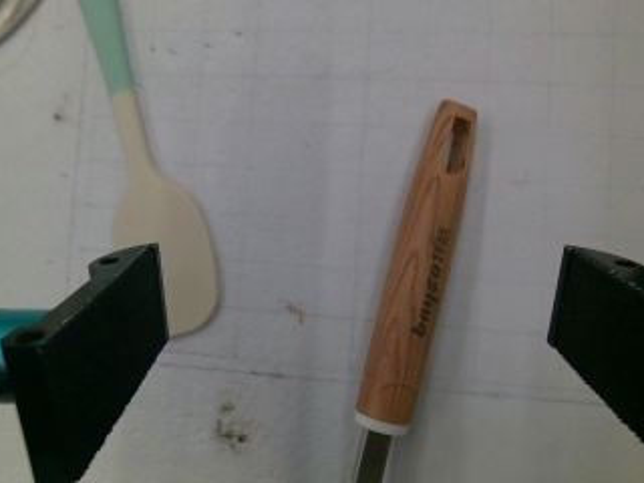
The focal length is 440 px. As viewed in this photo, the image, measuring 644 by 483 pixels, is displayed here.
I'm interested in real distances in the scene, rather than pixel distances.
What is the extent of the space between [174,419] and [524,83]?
0.20m

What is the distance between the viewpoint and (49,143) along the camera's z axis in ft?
0.63

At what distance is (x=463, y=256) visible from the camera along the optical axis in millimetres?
173

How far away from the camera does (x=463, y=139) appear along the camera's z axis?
16.3 centimetres

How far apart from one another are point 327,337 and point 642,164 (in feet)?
0.46

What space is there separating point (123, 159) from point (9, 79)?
0.226ft

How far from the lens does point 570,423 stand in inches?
6.57

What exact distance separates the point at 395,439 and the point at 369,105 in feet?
0.44

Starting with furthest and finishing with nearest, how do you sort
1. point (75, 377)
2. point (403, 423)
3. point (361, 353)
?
point (361, 353) > point (403, 423) > point (75, 377)

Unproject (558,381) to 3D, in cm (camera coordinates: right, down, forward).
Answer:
(9.1, 5.4, 16.8)

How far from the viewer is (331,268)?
0.584 ft

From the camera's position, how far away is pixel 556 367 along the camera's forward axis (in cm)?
16.8

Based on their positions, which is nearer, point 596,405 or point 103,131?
point 596,405

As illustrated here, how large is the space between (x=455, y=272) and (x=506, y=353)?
0.119ft

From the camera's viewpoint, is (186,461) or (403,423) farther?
(186,461)

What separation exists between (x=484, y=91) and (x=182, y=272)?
0.14 meters

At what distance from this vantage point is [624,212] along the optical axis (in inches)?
6.61

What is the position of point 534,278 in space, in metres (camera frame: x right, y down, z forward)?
(0.082, 0.014, 0.170)

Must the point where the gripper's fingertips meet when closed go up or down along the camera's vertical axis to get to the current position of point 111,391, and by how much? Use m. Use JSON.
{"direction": "down", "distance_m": 0.019}

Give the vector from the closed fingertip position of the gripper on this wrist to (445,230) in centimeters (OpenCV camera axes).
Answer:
(3.7, -1.1, 4.4)

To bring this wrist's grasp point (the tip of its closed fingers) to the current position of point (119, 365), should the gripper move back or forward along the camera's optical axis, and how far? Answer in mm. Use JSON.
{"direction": "back", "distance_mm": 35}

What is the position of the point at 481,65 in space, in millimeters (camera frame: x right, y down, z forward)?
(64, -71, 175)

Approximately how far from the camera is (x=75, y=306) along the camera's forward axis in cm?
6.8

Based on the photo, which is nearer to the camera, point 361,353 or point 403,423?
point 403,423

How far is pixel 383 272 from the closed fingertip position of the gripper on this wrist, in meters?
0.07

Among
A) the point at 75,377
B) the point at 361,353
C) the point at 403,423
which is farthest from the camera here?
the point at 361,353

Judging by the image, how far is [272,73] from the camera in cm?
18.3
